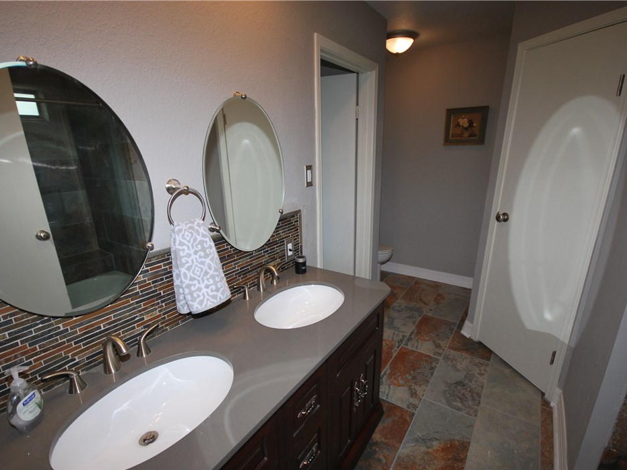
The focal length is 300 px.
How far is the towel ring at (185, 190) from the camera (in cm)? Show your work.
Edges: (167, 181), (219, 231)
Actual size ≈ 26.0 cm
Size in the image = √((219 - 167)² + (231 - 181)²) = 72 px
Depth = focal length × actual size / size in the image = 300 × 26.0 / 72 = 108.3 cm
